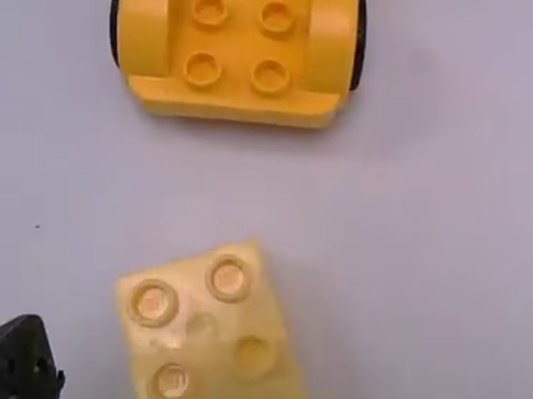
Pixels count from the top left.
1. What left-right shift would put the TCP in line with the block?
Left by 26 mm
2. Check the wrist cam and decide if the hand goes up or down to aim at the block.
Down
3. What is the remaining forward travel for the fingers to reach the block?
16 mm
